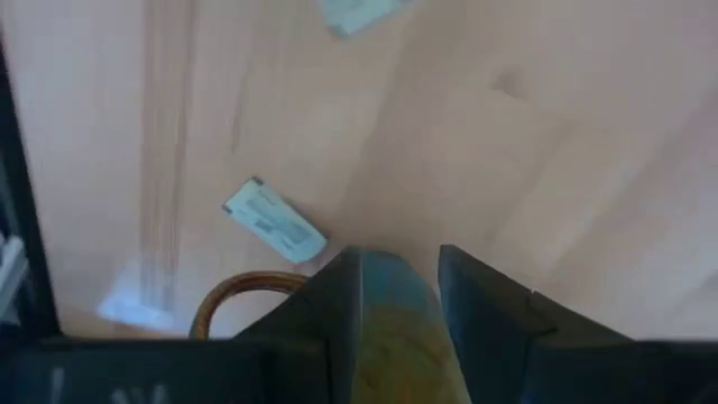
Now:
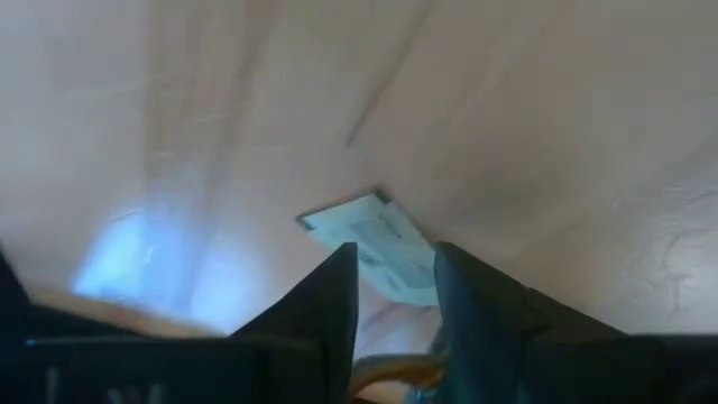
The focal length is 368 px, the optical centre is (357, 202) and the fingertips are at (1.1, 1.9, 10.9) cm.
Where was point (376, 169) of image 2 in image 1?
[252, 163]
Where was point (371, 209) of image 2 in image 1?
[254, 189]
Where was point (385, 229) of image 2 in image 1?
[265, 201]
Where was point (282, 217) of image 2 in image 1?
[212, 206]
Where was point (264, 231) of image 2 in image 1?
[206, 220]
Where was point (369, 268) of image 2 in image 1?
[269, 235]
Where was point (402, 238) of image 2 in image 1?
[275, 205]
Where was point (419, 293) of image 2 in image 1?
[302, 248]
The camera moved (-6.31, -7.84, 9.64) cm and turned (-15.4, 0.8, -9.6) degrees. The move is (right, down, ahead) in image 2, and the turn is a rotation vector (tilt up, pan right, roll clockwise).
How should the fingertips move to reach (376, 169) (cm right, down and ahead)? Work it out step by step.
Same point in image 1: (252, 163)
Lens distortion: small
Corrected for the turn = (252, 163) rotated by (15.4, -0.8, 9.6) degrees = (256, 38)
Disparity in y = 38 - 169 = -131 px
Pixels from centre = 38 - 202 = -164 px
Depth = (focal length * move down - pixels from centre * move ahead) / disparity = (368 * (-7.84) - (-164) * 9.64) / (-131) = (-2885.12 - (-1580.96)) / (-131) = -1304.16 / (-131) = 10.0 cm
Right of the camera = (x - centre x) * depth / focal length = (376 - 357) * 10.0 / 368 = 0.5 cm
Down from the camera = (y - centre y) * depth / focal length = (169 - 202) * 10.0 / 368 = -0.9 cm
Offset = (right, down, depth) - fingertips = (0.5, -0.9, 10.0) - (1.1, 1.9, 10.9) = (-0.6, -2.8, -0.9) cm
Would the fingertips close on that exact spot? no
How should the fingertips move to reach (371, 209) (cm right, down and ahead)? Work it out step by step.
Same point in image 1: (254, 189)
Lens distortion: small
Corrected for the turn = (254, 189) rotated by (15.4, -0.8, 9.6) degrees = (255, 68)
Disparity in y = 68 - 209 = -141 px
Pixels from centre = 68 - 202 = -134 px
Depth = (focal length * move down - pixels from centre * move ahead) / disparity = (368 * (-7.84) - (-134) * 9.64) / (-141) = (-2885.12 - (-1291.76)) / (-141) = -1593.36 / (-141) = 11.3 cm
Right of the camera = (x - centre x) * depth / focal length = (371 - 357) * 11.3 / 368 = 0.4 cm
Down from the camera = (y - centre y) * depth / focal length = (209 - 202) * 11.3 / 368 = 0.2 cm
Offset = (right, down, depth) - fingertips = (0.4, 0.2, 11.3) - (1.1, 1.9, 10.9) = (-0.7, -1.7, 0.4) cm
Would the fingertips close on that exact spot? maybe
